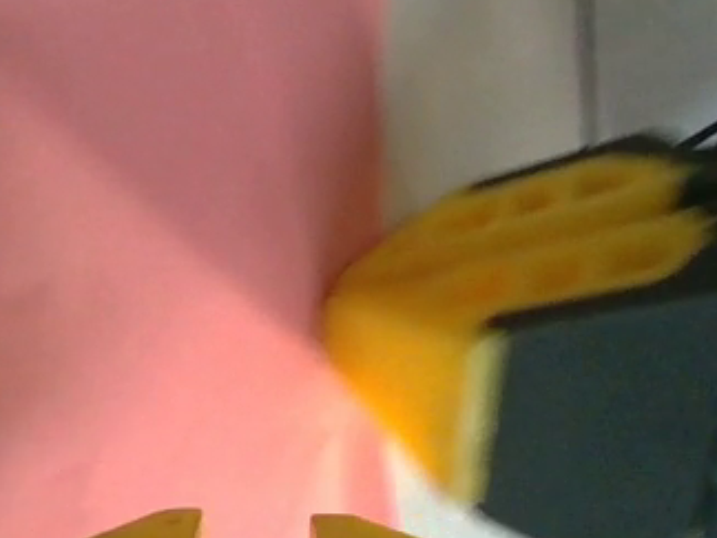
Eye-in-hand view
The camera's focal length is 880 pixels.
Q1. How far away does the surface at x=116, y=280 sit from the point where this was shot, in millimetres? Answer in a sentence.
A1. As far as I can tell, the surface at x=116, y=280 is 126 mm from the camera.

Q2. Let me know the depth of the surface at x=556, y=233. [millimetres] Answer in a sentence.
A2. The image puts the surface at x=556, y=233 at a depth of 152 mm.

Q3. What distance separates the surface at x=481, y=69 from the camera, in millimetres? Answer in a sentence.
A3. The surface at x=481, y=69 sits 188 mm from the camera.

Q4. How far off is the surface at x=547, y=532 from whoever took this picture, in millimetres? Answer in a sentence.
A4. The distance from the camera to the surface at x=547, y=532 comes out to 146 mm.

